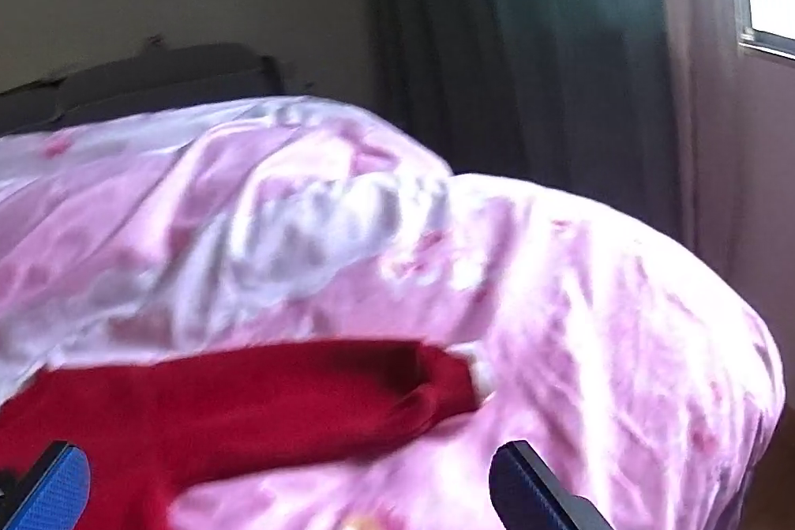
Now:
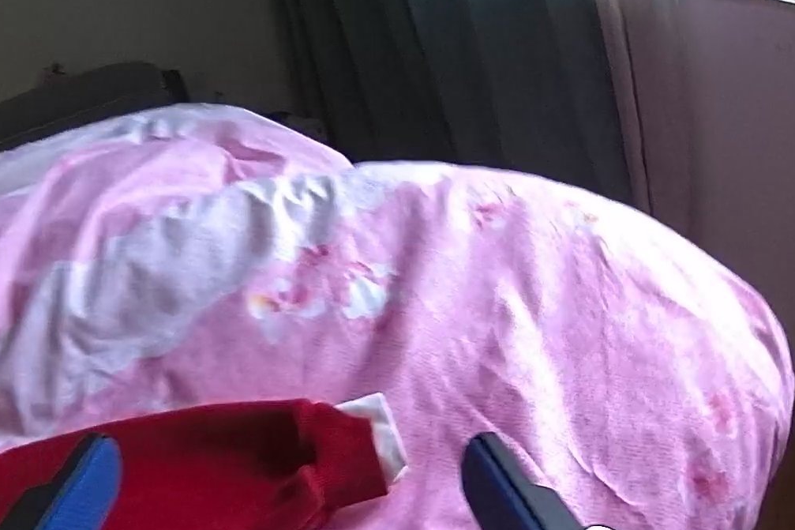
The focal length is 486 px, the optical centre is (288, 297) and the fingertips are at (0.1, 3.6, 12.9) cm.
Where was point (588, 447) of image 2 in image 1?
[618, 400]
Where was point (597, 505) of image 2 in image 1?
[620, 441]
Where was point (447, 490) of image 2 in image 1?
[518, 416]
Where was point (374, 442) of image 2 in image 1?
[471, 376]
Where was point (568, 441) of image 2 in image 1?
[604, 394]
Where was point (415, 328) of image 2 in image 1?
[503, 301]
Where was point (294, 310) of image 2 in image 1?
[415, 276]
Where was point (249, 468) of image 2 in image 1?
[376, 385]
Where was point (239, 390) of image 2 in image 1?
[371, 329]
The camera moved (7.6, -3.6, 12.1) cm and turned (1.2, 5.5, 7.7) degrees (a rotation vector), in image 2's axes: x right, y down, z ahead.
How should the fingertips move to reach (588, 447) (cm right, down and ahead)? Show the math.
Match in image 1: (618, 400)
Lens distortion: too large to triangulate
Depth ≈ 26.7 cm
Right of the camera ≈ 19.9 cm
Down from the camera ≈ 9.9 cm
Offset = (right, down, depth) - fingertips = (19.9, 9.9, 26.7) - (0.1, 3.6, 12.9) = (19.8, 6.3, 13.8) cm
Between the fingers? no
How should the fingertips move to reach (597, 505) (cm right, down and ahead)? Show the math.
Match in image 1: (620, 441)
Lens distortion: too large to triangulate
Depth ≈ 23.6 cm
Right of the camera ≈ 19.1 cm
Down from the camera ≈ 12.9 cm
Offset = (right, down, depth) - fingertips = (19.1, 12.9, 23.6) - (0.1, 3.6, 12.9) = (19.0, 9.3, 10.7) cm
Between the fingers? no
